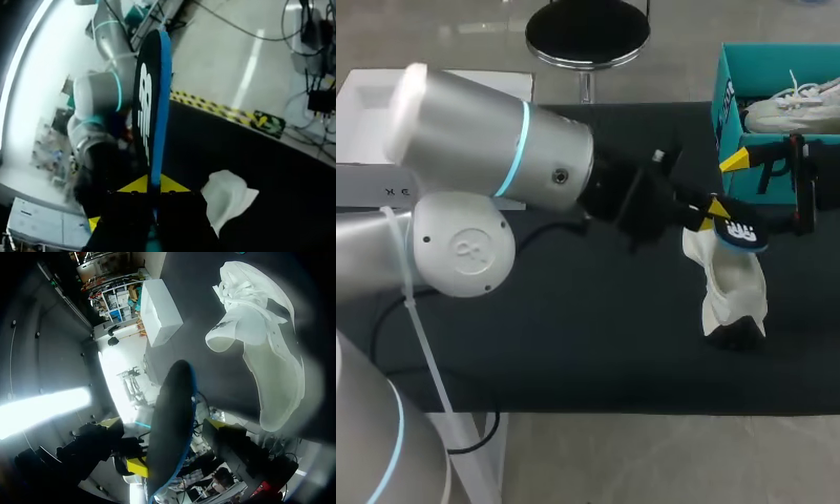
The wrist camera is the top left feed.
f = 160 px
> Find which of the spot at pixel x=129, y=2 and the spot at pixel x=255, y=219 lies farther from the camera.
the spot at pixel x=129, y=2
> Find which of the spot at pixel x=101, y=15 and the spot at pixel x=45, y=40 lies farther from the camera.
the spot at pixel x=45, y=40
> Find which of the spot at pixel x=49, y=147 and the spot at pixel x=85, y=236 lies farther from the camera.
the spot at pixel x=49, y=147
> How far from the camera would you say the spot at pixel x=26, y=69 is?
~1.93 m
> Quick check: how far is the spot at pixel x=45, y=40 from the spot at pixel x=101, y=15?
~2.80 m
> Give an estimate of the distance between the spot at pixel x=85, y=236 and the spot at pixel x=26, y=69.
~3.34 m
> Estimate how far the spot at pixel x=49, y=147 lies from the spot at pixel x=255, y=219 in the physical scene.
~3.43 m
